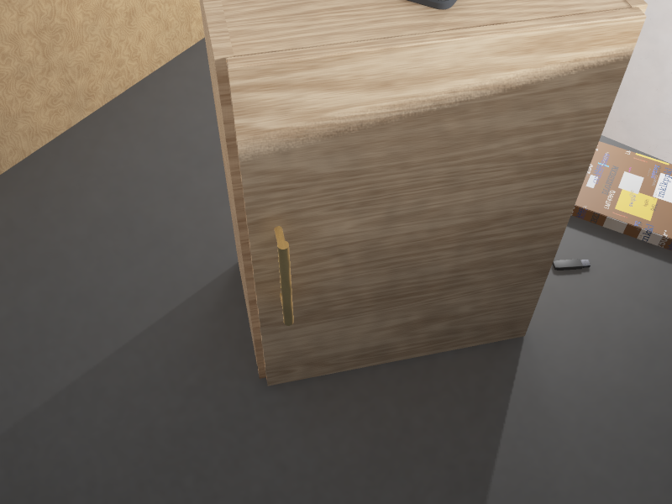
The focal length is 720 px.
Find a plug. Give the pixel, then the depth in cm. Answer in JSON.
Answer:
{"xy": [570, 264], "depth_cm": 105.0}

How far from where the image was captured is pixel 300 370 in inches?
35.81

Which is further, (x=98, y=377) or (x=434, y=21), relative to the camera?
(x=98, y=377)

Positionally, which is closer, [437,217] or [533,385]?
[437,217]

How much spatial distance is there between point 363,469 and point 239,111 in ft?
1.553

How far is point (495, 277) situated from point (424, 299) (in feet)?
0.287

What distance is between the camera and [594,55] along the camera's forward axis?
623 millimetres

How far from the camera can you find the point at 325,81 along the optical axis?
579mm

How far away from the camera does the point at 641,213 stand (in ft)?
3.593

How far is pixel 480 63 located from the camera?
60.1 centimetres

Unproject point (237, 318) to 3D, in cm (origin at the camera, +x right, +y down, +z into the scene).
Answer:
(-13.6, 9.2, 99.0)

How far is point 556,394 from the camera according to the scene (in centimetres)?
91.9

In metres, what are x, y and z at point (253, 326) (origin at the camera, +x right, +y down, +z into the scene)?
(-0.097, 0.087, 0.838)

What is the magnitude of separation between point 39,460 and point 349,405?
37.7cm

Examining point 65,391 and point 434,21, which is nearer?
point 434,21

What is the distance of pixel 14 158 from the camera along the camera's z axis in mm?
1178

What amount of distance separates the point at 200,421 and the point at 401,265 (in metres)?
0.325

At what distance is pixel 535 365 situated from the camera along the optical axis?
0.946m
